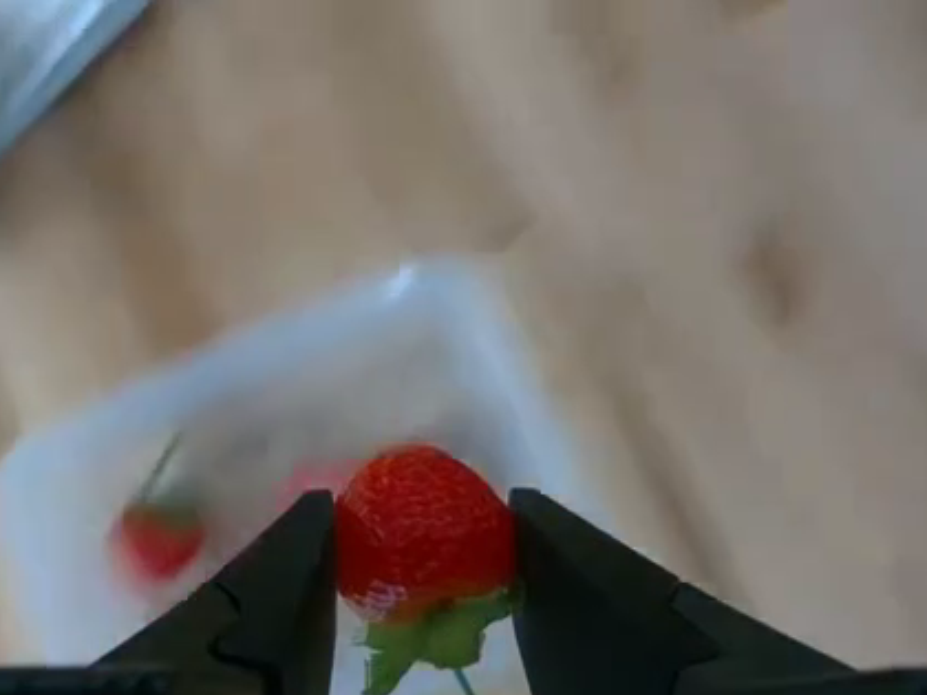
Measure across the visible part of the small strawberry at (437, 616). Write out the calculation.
Actual size: about 2.0 cm
Endpoints: (367, 625), (511, 608)
Apparent size = sqrt((511 - 367)^2 + (625 - 608)^2) = 145 px
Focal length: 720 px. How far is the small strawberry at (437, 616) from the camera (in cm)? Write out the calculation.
Distance = focal length * actual size / apparent size = 720 * 2.0 / 145 = 9.9 cm
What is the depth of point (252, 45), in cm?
29.4
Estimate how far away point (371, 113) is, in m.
0.287
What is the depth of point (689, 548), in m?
0.261
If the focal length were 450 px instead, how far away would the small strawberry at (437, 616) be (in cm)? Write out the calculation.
Distance = focal length * actual size / apparent size = 450 * 2.0 / 145 = 6.2 cm
